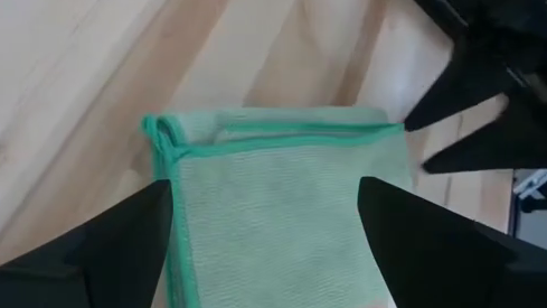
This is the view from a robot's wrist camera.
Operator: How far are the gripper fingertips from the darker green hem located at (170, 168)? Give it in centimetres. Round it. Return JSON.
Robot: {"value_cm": 11}
